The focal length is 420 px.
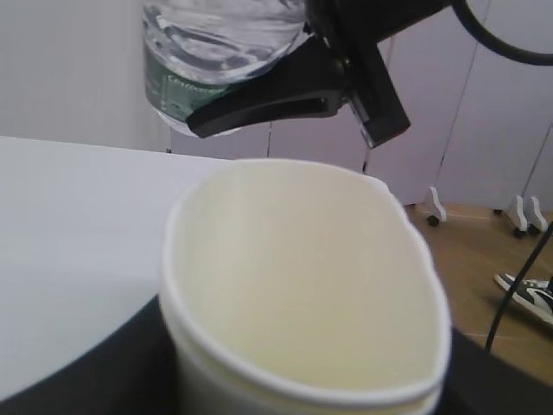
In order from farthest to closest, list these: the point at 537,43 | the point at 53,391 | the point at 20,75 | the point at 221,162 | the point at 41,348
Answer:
the point at 537,43 → the point at 20,75 → the point at 221,162 → the point at 41,348 → the point at 53,391

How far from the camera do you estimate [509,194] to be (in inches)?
74.75

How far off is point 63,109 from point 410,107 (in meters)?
1.232

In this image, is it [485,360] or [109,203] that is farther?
[109,203]

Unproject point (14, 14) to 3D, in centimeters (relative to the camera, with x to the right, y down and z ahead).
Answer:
(-40.9, -27.9, 66.7)

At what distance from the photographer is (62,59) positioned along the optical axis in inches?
32.00

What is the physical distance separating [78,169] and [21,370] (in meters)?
0.271

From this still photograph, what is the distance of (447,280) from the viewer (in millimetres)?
1544

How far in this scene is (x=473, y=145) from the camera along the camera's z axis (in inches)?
69.17

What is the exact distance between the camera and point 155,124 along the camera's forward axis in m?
1.328

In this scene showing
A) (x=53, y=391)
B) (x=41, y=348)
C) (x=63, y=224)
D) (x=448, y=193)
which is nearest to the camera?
(x=53, y=391)

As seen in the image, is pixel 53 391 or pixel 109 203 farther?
pixel 109 203

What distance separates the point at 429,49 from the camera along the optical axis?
153.4cm

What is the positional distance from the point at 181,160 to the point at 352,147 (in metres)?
1.209

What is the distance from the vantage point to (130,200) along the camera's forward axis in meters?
0.423

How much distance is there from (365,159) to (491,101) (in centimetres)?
53.4

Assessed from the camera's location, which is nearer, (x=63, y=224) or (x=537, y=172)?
(x=63, y=224)

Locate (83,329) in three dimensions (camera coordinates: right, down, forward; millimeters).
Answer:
(-123, 87, 272)

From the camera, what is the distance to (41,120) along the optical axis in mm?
785

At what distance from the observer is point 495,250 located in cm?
176.5

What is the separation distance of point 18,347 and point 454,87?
1669 millimetres

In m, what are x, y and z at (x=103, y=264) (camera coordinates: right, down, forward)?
(-0.134, 0.055, 0.331)

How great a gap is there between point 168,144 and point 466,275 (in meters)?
1.181
